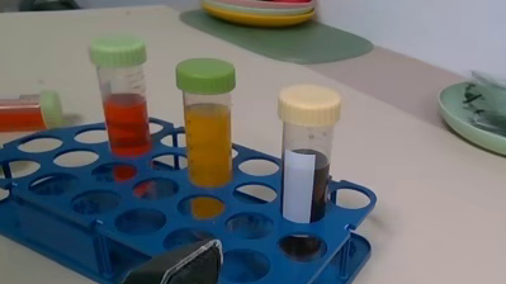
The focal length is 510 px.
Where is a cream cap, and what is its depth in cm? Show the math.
Pixel: (304, 105)
Endpoints: (278, 105), (340, 105)
Apparent span = 340 - 278 = 62 px
Physical span ≈ 3.4 cm
Distance = focal length * physical span / apparent span = 510 * 3.4 / 62 = 28.0 cm
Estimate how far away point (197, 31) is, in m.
0.783
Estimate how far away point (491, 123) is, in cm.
54.9
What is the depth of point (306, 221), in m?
0.298
